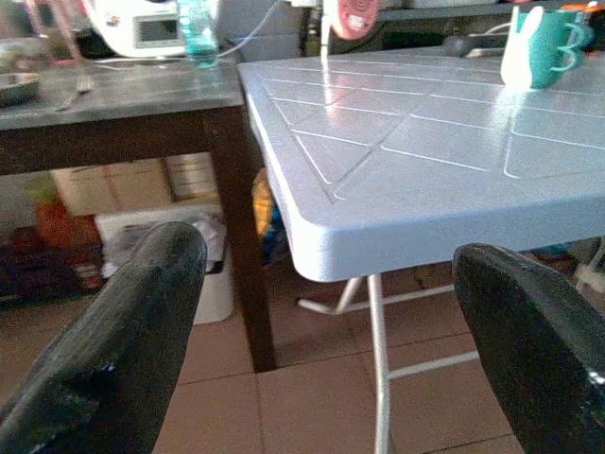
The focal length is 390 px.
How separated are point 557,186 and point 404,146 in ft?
0.426

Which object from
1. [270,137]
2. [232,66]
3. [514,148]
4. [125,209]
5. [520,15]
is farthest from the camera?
[125,209]

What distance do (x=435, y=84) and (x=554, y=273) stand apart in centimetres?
56.4

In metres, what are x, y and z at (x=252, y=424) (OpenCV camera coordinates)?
(-0.121, 0.455, 0.881)

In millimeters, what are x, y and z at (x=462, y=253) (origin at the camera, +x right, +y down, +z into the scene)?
(40, 7, 97)

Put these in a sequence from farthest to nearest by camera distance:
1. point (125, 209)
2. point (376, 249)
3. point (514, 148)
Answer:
point (125, 209) → point (514, 148) → point (376, 249)

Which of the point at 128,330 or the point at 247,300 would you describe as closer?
the point at 128,330

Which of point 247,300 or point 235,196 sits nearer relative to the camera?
point 235,196

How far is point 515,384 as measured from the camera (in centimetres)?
7.4

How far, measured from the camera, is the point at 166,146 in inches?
24.92

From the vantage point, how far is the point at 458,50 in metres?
0.762

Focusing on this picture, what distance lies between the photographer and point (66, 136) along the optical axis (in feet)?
1.926

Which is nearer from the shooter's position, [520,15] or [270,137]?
[270,137]

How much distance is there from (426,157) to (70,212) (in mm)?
1126

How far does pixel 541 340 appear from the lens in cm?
6.7

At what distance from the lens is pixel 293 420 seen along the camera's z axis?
88.3 centimetres

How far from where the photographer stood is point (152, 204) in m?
1.158

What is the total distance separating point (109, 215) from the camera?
1.139 metres

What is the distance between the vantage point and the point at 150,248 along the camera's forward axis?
0.083 metres

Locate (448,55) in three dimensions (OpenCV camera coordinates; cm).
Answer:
(29.7, -35.6, 79.1)

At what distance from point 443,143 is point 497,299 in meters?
0.307

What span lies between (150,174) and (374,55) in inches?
27.42

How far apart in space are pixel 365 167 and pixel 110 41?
0.840m
